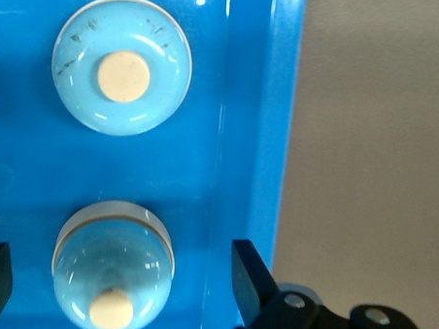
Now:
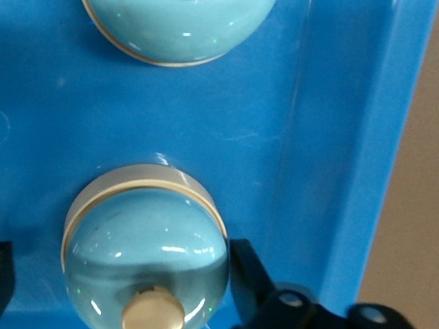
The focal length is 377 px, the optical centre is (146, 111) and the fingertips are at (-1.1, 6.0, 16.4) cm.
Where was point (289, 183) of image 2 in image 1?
[219, 214]
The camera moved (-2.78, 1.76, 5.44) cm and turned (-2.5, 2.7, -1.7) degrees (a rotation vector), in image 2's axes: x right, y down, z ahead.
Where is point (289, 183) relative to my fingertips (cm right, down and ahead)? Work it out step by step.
In image 1: (219, 214)
Lens distortion: small
Without the rotation = (219, 214) rotated by (2.5, -2.7, 1.7) degrees = (197, 198)
Disparity in x = 197 - 289 = -92 px
Pixels from centre = 197 - 146 = 51 px
Depth = (focal length * move right - pixels from centre * move ahead) / disparity = (377 * (-2.78) - 51 * 5.44) / (-92) = (-1048.06 - 277.44) / (-92) = -1325.5 / (-92) = 14.4 cm
Right of the camera = (x - centre x) * depth / focal length = (289 - 146) * 14.4 / 377 = 5.5 cm
Down from the camera = (y - centre y) * depth / focal length = (183 - 111) * 14.4 / 377 = 2.8 cm
From the fingertips = (right, down, depth) - fingertips = (5.5, 2.8, 14.4) - (-1.1, 6.0, 16.4) = (6.6, -3.2, -2.0) cm
Between the fingers? no
